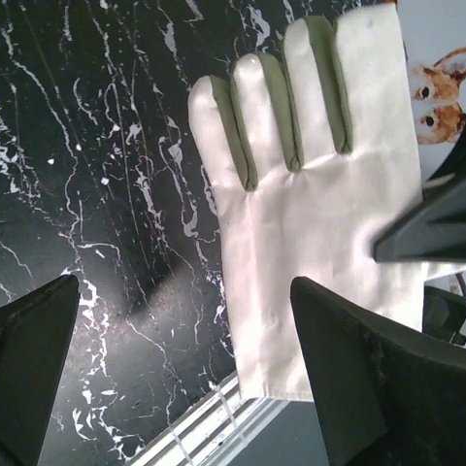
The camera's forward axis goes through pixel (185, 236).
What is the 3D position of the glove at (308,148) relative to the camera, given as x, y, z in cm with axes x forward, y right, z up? 24.6, 7.9, 5.7
